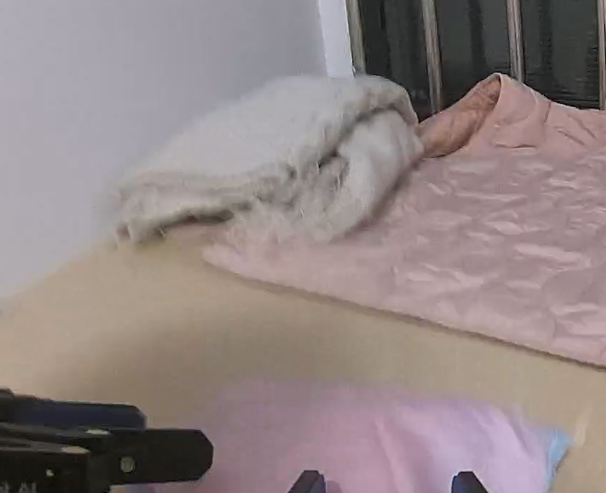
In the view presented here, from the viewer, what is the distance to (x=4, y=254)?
1.846ft

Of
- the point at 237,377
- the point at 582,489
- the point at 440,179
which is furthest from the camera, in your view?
the point at 440,179

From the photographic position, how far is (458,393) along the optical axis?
0.26 meters

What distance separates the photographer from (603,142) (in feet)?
2.15

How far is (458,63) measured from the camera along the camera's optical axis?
0.81m

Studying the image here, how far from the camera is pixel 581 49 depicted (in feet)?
2.26

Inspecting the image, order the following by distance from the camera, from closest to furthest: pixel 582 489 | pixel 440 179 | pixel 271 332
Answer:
pixel 582 489 < pixel 271 332 < pixel 440 179

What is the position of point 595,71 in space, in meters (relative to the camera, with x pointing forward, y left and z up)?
(0.686, -0.413, 0.280)

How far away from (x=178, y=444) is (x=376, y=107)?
50.3cm

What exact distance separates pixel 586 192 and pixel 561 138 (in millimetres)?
215

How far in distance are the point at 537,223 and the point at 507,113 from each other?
32.4 cm

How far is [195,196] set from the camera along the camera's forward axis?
55.2cm

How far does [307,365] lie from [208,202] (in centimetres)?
27.8

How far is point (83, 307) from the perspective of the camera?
46.8 cm

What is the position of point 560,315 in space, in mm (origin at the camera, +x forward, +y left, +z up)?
(296, -154, -38)

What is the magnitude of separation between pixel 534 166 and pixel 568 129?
0.14m

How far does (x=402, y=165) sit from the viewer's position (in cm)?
56.2

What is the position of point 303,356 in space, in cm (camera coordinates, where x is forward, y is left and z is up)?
(31.6, 0.0, -6.5)

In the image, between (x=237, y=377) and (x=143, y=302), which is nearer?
(x=237, y=377)

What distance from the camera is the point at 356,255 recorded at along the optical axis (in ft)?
1.40

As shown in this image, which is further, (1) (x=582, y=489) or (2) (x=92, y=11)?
(2) (x=92, y=11)

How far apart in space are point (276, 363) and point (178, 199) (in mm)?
300

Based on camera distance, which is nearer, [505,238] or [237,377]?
[237,377]
